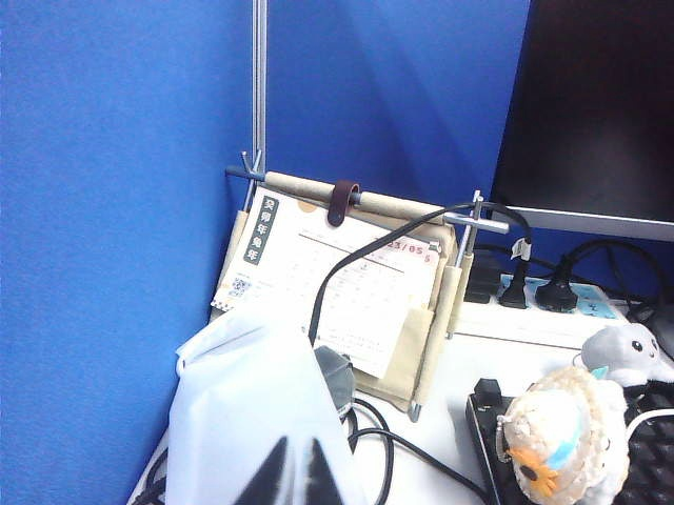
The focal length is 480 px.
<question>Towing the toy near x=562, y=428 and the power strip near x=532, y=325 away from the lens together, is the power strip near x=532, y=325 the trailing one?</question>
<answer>no</answer>
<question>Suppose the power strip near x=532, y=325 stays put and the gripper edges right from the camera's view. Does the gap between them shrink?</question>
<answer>yes</answer>
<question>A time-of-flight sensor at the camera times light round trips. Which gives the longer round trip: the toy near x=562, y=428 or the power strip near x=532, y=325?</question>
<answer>the power strip</answer>
